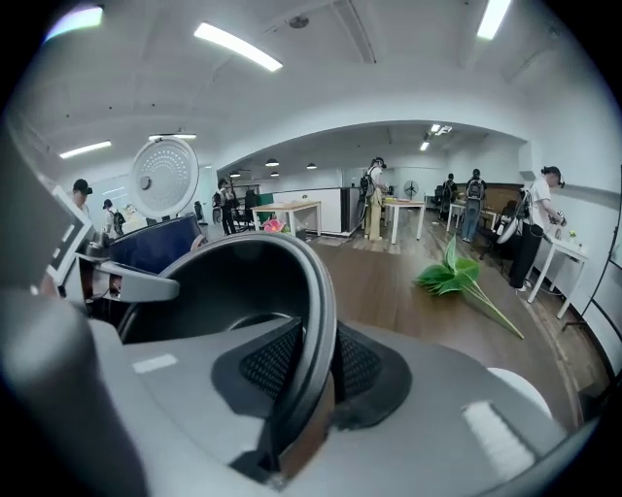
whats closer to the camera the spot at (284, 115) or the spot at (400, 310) the spot at (400, 310)
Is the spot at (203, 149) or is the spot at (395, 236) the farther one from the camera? the spot at (203, 149)
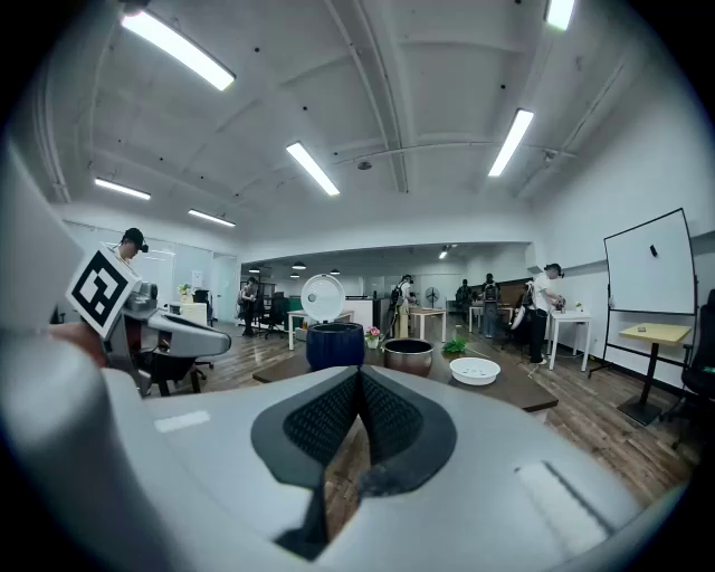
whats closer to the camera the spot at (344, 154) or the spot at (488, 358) the spot at (488, 358)
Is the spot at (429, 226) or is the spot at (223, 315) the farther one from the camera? the spot at (223, 315)
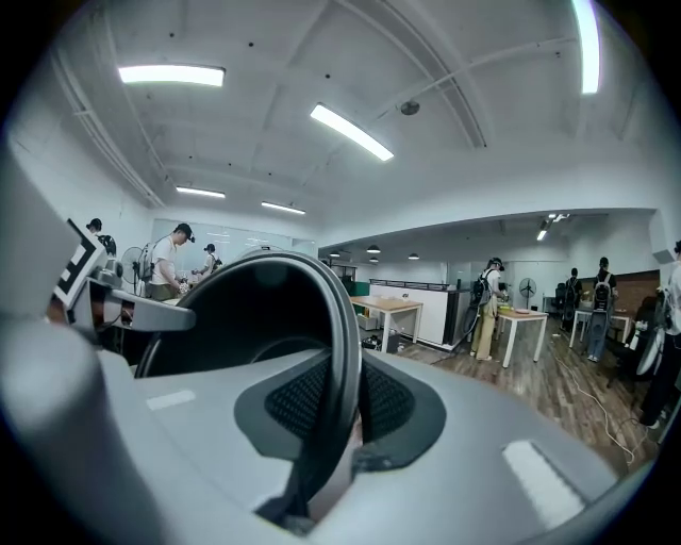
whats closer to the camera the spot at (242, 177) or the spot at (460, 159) the spot at (460, 159)
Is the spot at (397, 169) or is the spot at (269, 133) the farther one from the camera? the spot at (397, 169)
